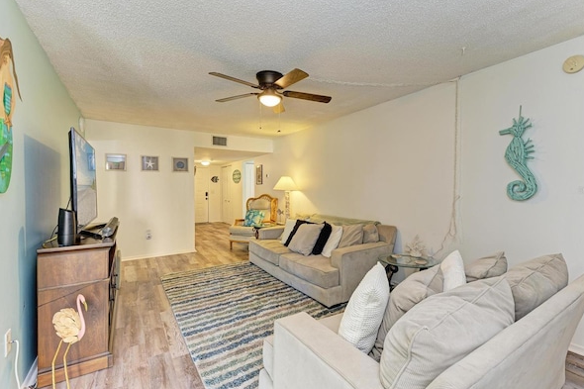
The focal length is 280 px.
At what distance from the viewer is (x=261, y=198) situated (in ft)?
20.1

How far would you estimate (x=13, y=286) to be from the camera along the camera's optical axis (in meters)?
1.66

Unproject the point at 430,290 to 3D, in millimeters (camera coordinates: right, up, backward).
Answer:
(657, -456, -1316)

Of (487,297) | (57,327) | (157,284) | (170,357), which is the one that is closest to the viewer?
(487,297)

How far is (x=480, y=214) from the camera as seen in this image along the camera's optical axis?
8.76ft

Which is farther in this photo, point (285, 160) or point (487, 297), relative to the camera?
point (285, 160)

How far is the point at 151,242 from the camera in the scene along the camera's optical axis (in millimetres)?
4991

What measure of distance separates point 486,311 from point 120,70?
3214mm

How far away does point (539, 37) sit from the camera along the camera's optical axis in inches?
79.7

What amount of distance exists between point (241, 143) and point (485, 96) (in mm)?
4362

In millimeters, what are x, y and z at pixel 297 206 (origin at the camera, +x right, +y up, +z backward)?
(109, -228, -5421)

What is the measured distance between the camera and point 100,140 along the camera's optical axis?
15.0ft

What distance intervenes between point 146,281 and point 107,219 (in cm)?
158

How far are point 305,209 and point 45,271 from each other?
3.86 meters

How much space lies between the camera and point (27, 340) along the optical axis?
73.6 inches

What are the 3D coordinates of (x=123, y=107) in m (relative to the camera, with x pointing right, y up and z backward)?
(-2.28, 1.18, -3.78)

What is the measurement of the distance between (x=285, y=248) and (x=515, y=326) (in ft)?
9.90

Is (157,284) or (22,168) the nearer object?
(22,168)

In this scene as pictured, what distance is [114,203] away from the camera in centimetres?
469

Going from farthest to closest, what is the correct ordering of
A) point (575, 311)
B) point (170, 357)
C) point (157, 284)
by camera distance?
point (157, 284), point (170, 357), point (575, 311)

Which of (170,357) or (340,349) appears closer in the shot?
(340,349)

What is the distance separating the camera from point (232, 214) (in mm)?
8790

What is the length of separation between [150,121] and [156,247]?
2.21 metres
